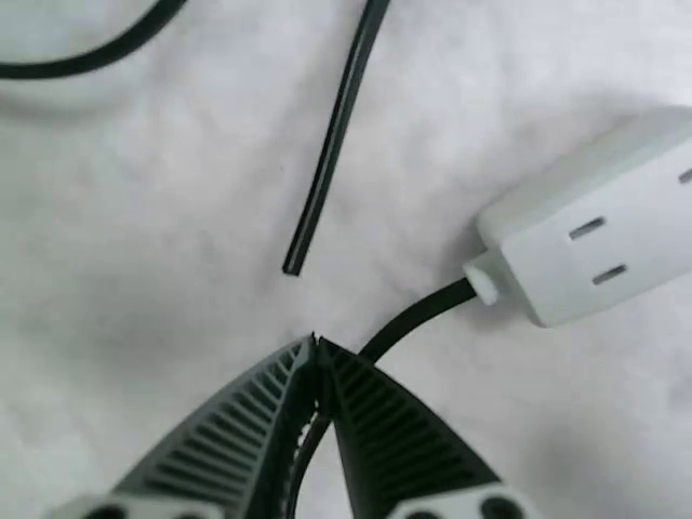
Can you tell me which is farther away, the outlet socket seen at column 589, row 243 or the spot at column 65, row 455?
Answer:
spot at column 65, row 455
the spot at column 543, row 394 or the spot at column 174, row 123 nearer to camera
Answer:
spot at column 174, row 123
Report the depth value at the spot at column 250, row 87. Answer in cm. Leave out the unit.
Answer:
11.0
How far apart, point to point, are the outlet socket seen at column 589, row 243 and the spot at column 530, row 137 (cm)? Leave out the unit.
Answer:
2.9
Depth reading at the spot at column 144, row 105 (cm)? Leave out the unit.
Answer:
11.2
